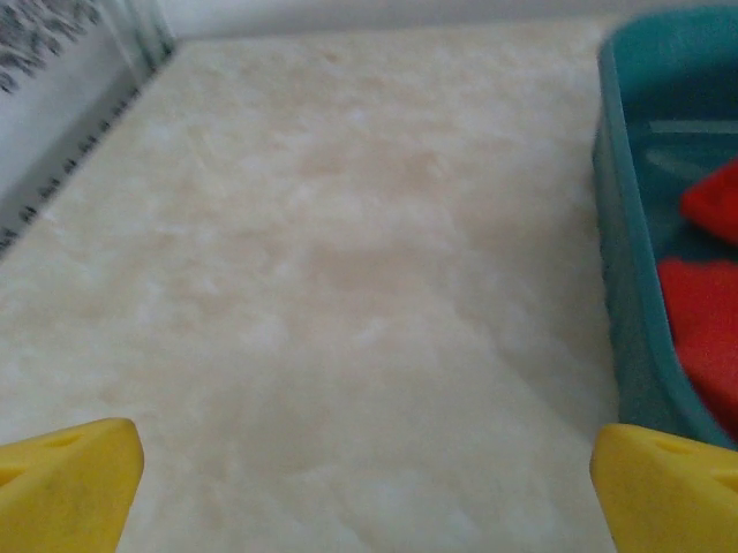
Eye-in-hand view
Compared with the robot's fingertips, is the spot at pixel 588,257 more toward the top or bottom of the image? The spot at pixel 588,257 is closer to the top edge than the robot's fingertips.
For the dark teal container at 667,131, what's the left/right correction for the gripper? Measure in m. It comes to 0.166 metres right.
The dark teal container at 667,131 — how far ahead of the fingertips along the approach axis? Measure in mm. Roughly 190 millimetres.
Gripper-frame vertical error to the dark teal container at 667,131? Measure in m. The gripper should go 0.037 metres up.
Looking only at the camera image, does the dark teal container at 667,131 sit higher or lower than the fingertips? The dark teal container at 667,131 is higher in the camera image.
